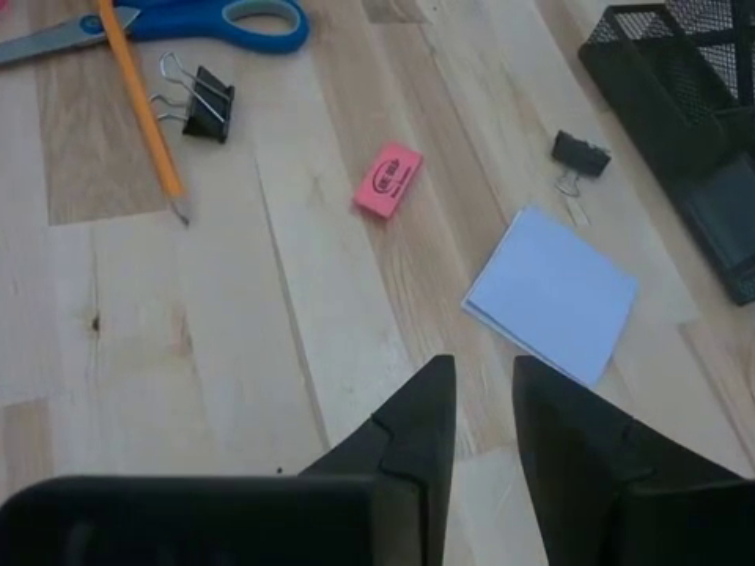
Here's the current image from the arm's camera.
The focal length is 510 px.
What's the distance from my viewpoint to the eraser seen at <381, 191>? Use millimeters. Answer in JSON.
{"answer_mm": 261}

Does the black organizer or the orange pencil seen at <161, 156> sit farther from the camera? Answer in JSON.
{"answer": "black organizer"}

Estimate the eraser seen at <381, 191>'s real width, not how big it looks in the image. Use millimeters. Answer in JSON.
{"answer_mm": 22}

